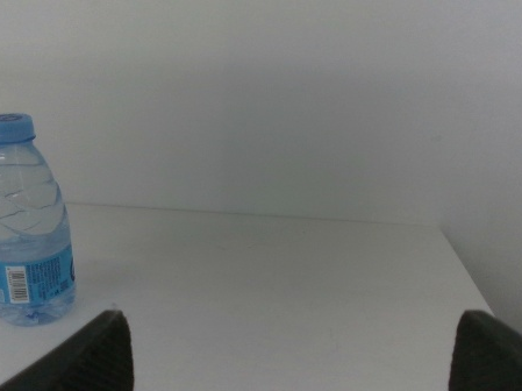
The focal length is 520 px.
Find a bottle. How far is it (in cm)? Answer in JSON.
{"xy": [21, 214], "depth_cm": 39.1}
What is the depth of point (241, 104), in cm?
59.9
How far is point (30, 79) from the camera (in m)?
0.59
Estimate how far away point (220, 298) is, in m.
0.48
